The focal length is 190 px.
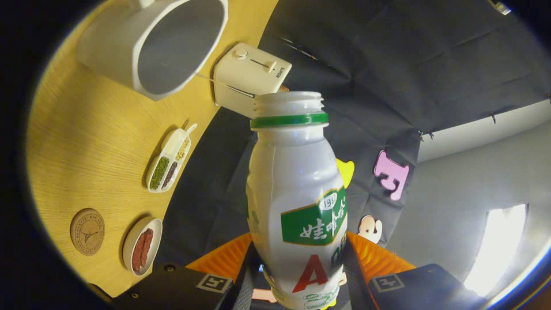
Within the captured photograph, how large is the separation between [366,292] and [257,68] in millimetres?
529

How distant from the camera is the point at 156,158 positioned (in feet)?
1.213

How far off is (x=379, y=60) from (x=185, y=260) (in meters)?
1.496

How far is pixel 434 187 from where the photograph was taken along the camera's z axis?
170.5 cm

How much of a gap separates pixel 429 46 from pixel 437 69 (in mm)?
178

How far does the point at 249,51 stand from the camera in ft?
1.513

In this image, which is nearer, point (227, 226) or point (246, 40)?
point (246, 40)

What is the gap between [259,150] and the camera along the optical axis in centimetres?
9.2

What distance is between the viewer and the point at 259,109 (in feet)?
0.294

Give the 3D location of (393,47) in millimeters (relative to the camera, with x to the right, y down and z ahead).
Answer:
(568, -644, 670)

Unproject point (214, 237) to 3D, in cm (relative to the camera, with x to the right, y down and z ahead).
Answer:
(-28.0, 40.4, 71.9)

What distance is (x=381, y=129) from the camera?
113.9 cm

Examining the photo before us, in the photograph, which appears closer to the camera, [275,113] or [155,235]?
[275,113]

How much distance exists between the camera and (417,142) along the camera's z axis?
4.223 feet

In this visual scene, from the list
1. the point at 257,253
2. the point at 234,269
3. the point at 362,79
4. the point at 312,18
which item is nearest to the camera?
the point at 234,269

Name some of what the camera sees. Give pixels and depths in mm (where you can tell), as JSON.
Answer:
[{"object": "white plastic bottle", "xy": [293, 203], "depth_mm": 81}, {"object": "big white cup", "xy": [155, 44]}, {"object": "round wooden coaster", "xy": [87, 231]}, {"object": "slider switch", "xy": [249, 79], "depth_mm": 447}, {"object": "yellow wooden table", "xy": [85, 133]}]

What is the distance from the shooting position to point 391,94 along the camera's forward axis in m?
0.978

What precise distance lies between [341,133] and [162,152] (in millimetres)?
930
